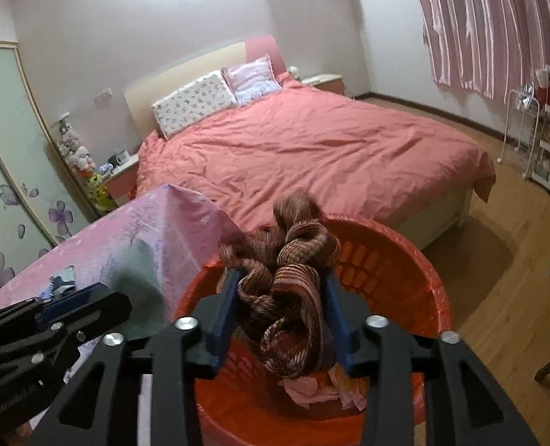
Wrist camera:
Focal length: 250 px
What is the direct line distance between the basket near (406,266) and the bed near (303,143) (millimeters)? 921 millimeters
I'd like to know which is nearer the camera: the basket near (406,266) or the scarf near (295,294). The scarf
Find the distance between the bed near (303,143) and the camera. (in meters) 1.069 meters
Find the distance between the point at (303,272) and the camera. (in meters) 0.105 meters
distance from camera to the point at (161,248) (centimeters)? 33.4 centimeters
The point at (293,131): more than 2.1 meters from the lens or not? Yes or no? No
